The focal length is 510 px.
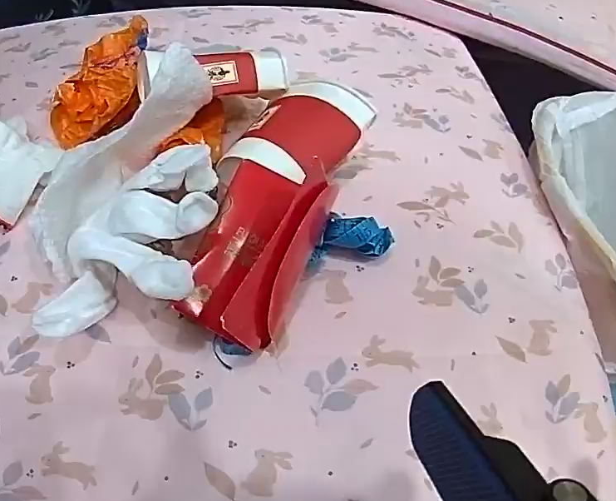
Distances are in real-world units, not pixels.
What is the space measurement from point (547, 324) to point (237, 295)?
0.586 feet

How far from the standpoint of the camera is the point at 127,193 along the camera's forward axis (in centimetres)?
23.8

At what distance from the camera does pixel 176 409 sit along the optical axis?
0.227 meters

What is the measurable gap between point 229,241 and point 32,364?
12.3 cm

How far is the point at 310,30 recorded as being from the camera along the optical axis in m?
0.470

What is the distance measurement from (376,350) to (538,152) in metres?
0.207

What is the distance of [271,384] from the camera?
0.791 feet

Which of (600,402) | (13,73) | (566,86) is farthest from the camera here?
(566,86)

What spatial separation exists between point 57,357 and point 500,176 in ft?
1.005

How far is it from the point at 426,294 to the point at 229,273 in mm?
115

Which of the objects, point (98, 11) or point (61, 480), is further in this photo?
point (98, 11)

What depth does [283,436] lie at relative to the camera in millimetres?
225

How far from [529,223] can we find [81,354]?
0.930 ft

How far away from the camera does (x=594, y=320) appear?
31.0 centimetres

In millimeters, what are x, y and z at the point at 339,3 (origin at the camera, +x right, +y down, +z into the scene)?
(46, -277, 535)

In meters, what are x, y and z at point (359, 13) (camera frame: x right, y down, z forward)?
(0.064, -0.250, 0.508)

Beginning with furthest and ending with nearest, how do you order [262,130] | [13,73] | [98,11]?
[98,11]
[13,73]
[262,130]

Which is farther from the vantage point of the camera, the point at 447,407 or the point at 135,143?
the point at 135,143

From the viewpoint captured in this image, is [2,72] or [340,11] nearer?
[2,72]

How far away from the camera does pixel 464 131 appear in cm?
37.6

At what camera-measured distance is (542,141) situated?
13.88 inches

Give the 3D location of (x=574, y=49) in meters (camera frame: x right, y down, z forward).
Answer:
(0.283, -0.196, 0.445)

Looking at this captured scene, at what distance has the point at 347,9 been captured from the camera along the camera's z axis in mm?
537
